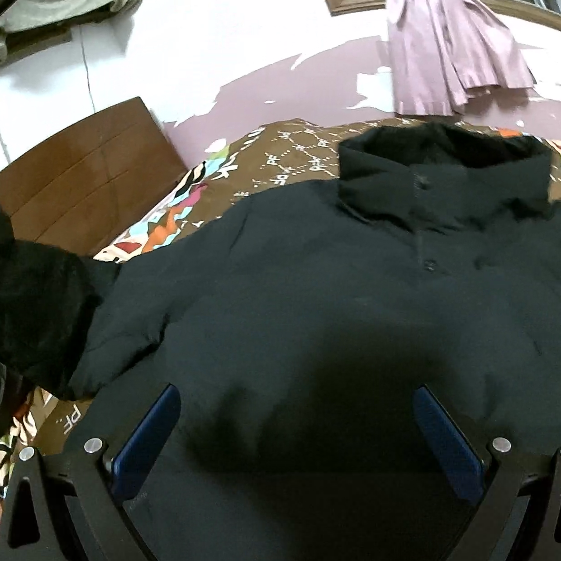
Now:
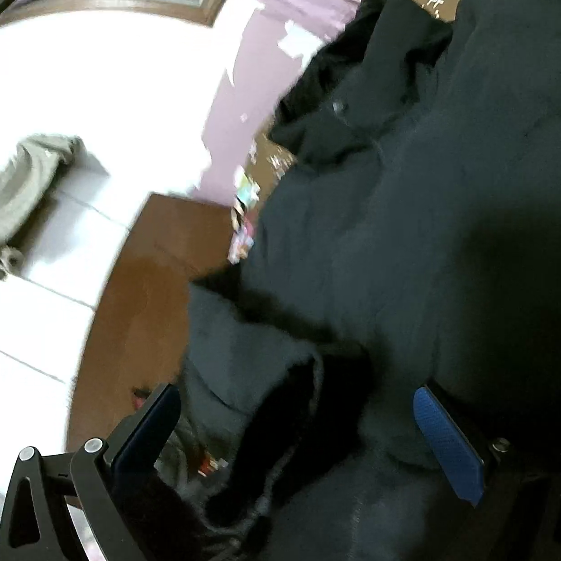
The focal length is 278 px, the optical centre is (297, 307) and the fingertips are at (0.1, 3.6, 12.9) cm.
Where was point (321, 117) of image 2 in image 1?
[403, 175]
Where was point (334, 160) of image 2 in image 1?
[367, 213]
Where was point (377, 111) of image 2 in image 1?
[447, 212]
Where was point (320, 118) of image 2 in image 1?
[401, 174]
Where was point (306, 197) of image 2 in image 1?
[319, 221]
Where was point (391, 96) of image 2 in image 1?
[468, 211]
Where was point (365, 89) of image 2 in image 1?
[456, 189]
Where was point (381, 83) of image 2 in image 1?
[471, 196]
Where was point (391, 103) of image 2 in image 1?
[463, 216]
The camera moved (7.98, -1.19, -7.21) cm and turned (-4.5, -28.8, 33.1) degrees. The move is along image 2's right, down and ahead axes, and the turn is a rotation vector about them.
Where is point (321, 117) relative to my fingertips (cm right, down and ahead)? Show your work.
In image 1: (403, 175)
Lens distortion: noticeable, but triangulation still works here
Without the rotation = (403, 175) rotated by (4.5, 28.8, -33.1) degrees = (469, 1)
Disparity in x = 469 - 321 = 148 px
Pixels from centre = 469 - 297 = 172 px
Depth = (focal length * move right - pixels from centre * move ahead) / disparity = (278 * 7.98 - 172 * (-7.21)) / 148 = (2218.44 - (-1240.12)) / 148 = 3458.56 / 148 = 23.4 cm
Right of the camera ~ 2.5 cm
Down from the camera ~ -19.3 cm
Offset = (right, down, depth) - fingertips = (2.5, -19.3, 23.4) - (0.1, 3.6, 12.9) = (2.4, -22.9, 10.5) cm
Is that point where the fingertips would close? no
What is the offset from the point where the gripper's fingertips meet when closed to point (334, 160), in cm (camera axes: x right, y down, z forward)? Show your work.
In image 1: (367, 213)
Lens distortion: noticeable, but triangulation still works here
Without the rotation = (367, 213) rotated by (4.5, 28.8, -33.1) degrees = (451, 86)
Disparity in x = 451 - 334 = 117 px
Pixels from centre = 451 - 297 = 154 px
Depth = (focal length * move right - pixels from centre * move ahead) / disparity = (278 * 7.98 - 154 * (-7.21)) / 117 = (2218.44 - (-1110.34)) / 117 = 3328.78 / 117 = 28.5 cm
Right of the camera ~ 4.2 cm
Down from the camera ~ -16.8 cm
Offset = (right, down, depth) - fingertips = (4.2, -16.8, 28.5) - (0.1, 3.6, 12.9) = (4.1, -20.4, 15.6) cm
Is that point where the fingertips would close? no
